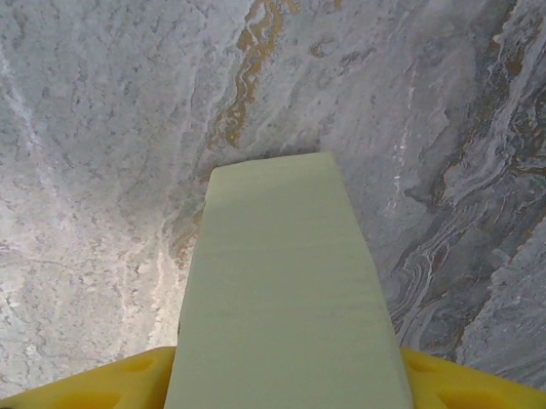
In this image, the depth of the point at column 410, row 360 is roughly 7.7 centimetres.
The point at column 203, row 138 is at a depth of 12.5 centimetres.
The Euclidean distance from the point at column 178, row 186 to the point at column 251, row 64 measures 4.6 centimetres.
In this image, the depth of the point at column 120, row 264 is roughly 14.8 centimetres.
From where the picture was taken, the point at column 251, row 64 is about 11.4 centimetres away.
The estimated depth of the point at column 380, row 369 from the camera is 6.4 centimetres.
